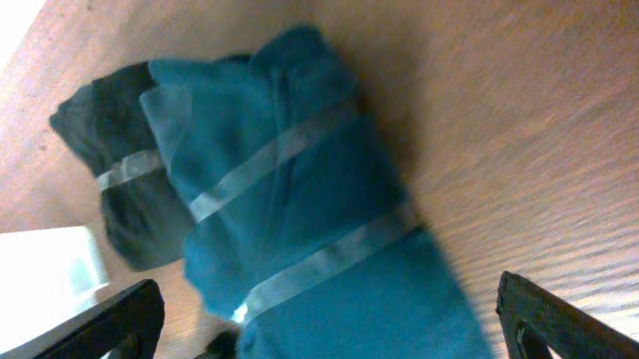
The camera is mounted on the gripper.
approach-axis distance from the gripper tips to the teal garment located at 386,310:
5 cm
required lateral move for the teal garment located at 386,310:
right
